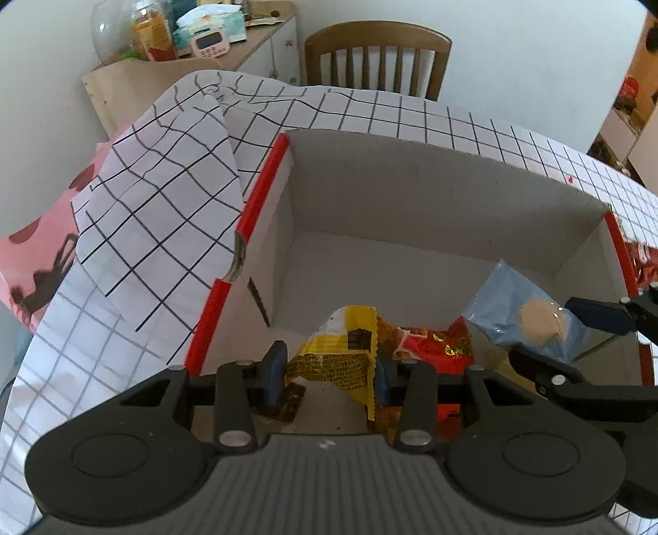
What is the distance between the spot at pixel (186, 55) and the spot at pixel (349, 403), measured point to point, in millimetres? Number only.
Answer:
720
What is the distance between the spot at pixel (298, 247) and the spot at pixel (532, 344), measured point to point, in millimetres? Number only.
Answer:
202
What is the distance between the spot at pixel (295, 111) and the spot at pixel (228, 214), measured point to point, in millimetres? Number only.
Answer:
191
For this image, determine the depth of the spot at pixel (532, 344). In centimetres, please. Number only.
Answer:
14.7
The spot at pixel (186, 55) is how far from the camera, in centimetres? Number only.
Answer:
49.8
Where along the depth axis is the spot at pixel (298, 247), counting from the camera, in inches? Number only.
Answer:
10.7
